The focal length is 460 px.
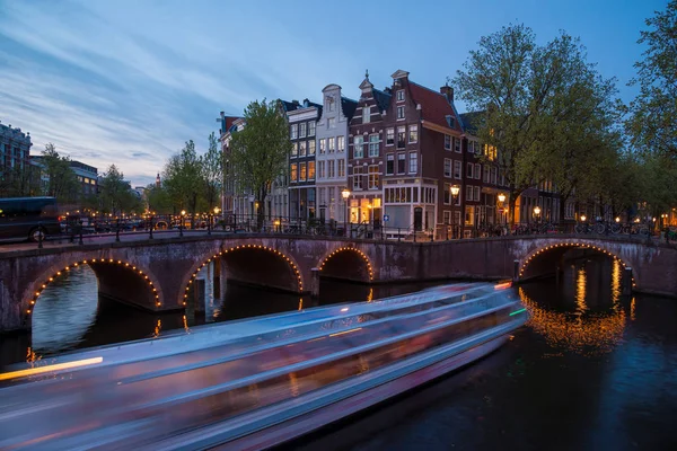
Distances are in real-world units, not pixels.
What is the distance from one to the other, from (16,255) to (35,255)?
699mm

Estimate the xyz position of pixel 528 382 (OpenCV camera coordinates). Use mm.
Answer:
(6395, 5294, 15453)

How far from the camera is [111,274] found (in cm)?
2700

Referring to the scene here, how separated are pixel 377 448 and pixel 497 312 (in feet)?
31.4

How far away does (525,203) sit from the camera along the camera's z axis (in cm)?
6334

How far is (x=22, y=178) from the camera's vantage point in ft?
165

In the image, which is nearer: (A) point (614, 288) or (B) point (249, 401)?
(B) point (249, 401)

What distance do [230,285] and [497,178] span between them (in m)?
35.5

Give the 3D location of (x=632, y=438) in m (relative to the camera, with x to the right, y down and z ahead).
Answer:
(7.52, 5.44, 11.75)

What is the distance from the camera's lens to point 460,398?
1418 cm

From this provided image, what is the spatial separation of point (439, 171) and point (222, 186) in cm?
3245

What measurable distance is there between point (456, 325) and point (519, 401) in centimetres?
326

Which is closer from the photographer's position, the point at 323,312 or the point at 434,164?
the point at 323,312

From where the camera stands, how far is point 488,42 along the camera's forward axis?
38375 mm

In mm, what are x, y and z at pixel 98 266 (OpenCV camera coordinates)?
(-14181, 2436, 27172)

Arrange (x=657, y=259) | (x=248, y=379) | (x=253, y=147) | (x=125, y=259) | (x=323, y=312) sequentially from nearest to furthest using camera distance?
1. (x=248, y=379)
2. (x=323, y=312)
3. (x=125, y=259)
4. (x=657, y=259)
5. (x=253, y=147)

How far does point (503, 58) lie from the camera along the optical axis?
1487 inches

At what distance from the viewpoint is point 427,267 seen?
118 feet

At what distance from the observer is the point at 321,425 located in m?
11.4

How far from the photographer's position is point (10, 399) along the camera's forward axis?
732cm

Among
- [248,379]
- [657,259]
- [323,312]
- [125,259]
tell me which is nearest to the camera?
[248,379]

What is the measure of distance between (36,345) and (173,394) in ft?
43.7

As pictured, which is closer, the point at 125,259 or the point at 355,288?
the point at 125,259
